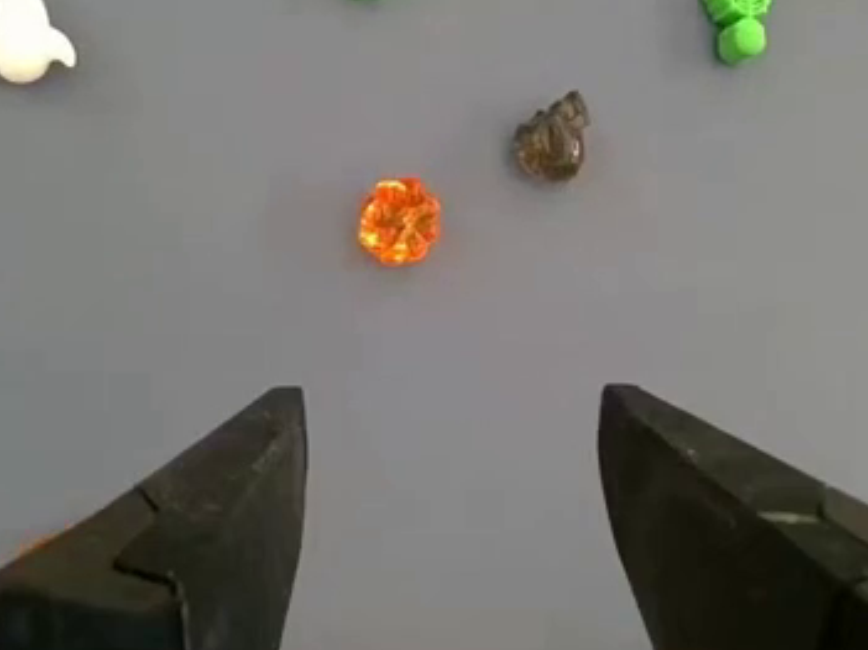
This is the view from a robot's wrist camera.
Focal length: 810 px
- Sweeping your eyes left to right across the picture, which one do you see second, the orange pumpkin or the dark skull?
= the dark skull
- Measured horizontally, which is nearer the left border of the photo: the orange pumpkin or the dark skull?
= the orange pumpkin
